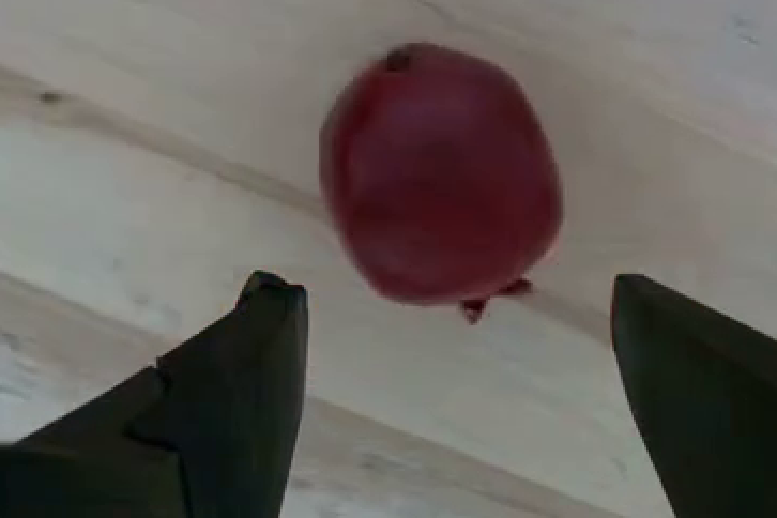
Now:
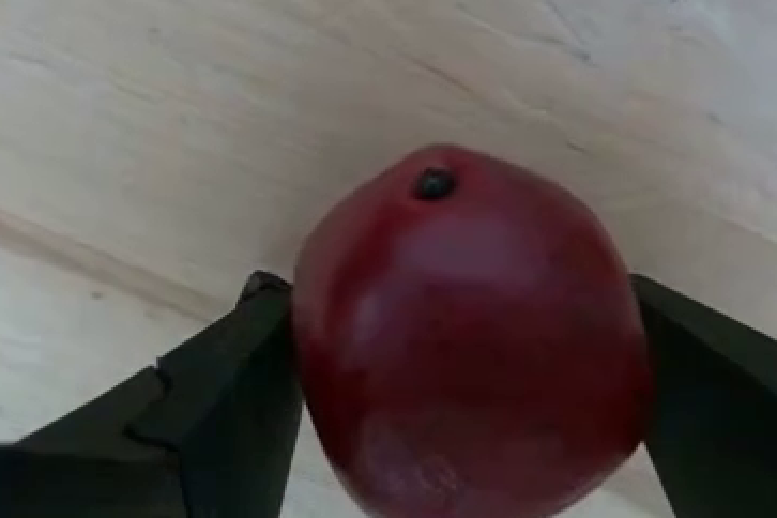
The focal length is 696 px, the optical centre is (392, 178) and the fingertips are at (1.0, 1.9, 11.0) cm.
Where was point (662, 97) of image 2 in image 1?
[588, 15]
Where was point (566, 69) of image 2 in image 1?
out of view
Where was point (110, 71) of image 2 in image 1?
[197, 9]
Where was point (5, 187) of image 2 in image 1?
[123, 96]
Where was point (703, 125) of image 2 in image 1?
[620, 35]
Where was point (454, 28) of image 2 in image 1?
out of view
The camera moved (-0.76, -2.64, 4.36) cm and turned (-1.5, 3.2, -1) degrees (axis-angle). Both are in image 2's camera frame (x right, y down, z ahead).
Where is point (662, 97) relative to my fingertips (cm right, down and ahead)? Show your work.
In image 1: (588, 15)
Lens distortion: small
Without the rotation = (588, 15) rotated by (1.5, -3.2, 1) degrees = (551, 1)
Parallax in x = 551 - 662 = -111 px
Pixels from centre = 551 - 392 = 159 px
Depth = (focal length * move right - pixels from centre * move ahead) / parallax = (696 * (-0.76) - 159 * 4.36) / (-111) = (-528.96 - 693.24) / (-111) = -1222.2 / (-111) = 11.0 cm
Right of the camera = (x - centre x) * depth / focal length = (662 - 392) * 11.0 / 696 = 4.3 cm
Down from the camera = (y - centre y) * depth / focal length = (97 - 178) * 11.0 / 696 = -1.3 cm
Offset = (right, down, depth) - fingertips = (4.3, -1.3, 11.0) - (1.0, 1.9, 11.0) = (3.3, -3.2, 0.0) cm
Between the fingers? no
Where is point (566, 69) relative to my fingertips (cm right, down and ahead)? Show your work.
In image 1: out of view, so can't triangulate
Depth: about 10.8 cm
Right of the camera = (x - centre x) * depth / focal length = (566 - 392) * 10.8 / 696 = 2.7 cm
Down from the camera = (y - centre y) * depth / focal length = (69 - 178) * 10.8 / 696 = -1.7 cm
Offset = (right, down, depth) - fingertips = (2.7, -1.7, 10.8) - (1.0, 1.9, 11.0) = (1.7, -3.6, -0.2) cm
Between the fingers? no
